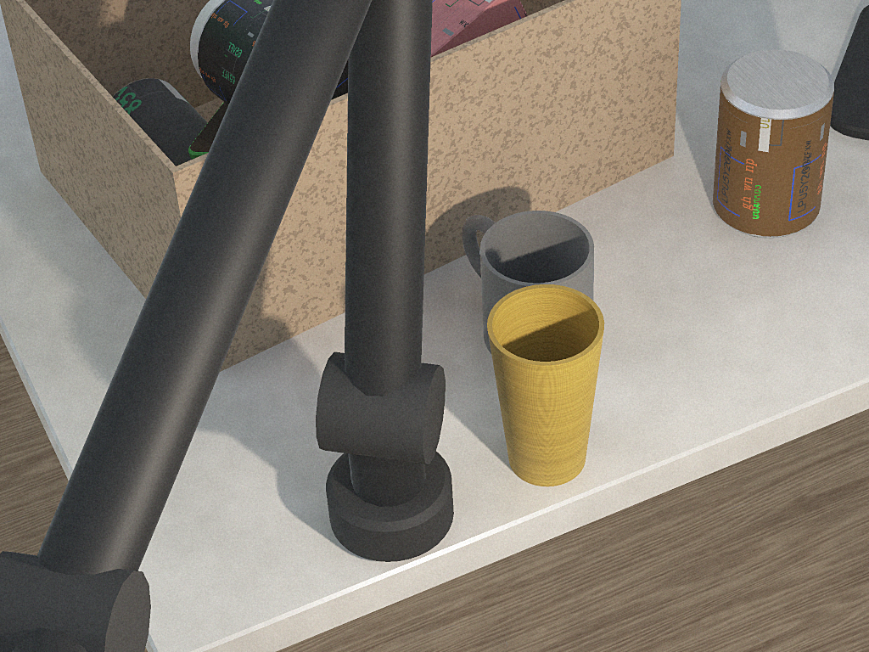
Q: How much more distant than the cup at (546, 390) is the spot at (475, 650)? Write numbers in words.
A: Eighty centimetres
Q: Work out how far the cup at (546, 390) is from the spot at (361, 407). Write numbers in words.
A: Eleven centimetres
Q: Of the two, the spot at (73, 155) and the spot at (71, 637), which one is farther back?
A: The spot at (73, 155)
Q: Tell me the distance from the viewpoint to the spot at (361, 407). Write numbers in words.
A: One hundred seven centimetres
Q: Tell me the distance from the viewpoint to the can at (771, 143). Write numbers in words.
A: One hundred twenty-seven centimetres
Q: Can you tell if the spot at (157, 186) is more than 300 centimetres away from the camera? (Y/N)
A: N
